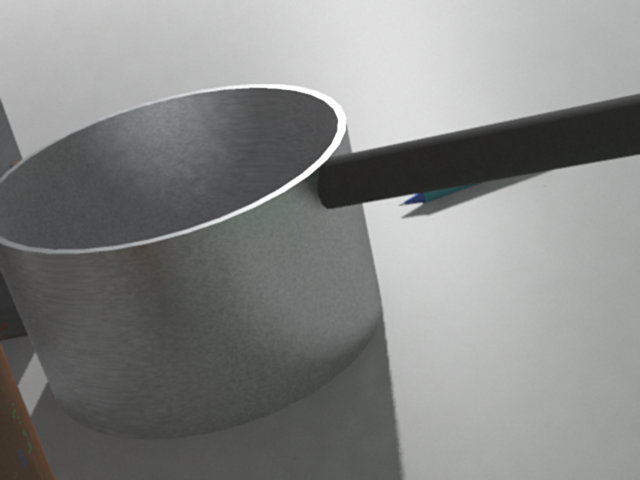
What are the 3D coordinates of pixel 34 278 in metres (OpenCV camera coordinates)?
(-0.118, 0.016, 0.501)

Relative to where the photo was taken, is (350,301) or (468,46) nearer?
(350,301)

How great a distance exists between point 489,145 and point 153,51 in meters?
0.635

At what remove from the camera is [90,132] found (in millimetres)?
616

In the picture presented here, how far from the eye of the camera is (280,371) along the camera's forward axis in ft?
1.692

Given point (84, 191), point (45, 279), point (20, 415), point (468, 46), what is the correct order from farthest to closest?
point (468, 46)
point (84, 191)
point (45, 279)
point (20, 415)

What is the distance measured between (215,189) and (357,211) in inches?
4.94

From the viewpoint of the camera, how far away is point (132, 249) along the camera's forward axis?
47.6cm

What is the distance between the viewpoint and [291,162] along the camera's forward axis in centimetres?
62.1

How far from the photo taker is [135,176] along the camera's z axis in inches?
24.98

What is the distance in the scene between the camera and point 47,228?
1.977ft

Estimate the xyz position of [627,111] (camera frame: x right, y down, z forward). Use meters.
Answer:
(0.109, -0.045, 0.429)

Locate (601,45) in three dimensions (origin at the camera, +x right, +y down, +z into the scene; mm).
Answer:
(191, -132, 821)

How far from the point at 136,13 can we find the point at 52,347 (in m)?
0.704

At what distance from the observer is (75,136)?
611mm

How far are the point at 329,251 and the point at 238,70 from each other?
45.6cm

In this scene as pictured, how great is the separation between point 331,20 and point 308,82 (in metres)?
0.142

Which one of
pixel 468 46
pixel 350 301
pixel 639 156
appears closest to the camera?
pixel 350 301

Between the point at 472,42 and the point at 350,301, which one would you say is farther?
the point at 472,42

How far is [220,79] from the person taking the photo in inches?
36.93

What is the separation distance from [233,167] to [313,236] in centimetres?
14.2

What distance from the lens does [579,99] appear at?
748mm

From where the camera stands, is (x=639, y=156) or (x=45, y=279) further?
(x=639, y=156)
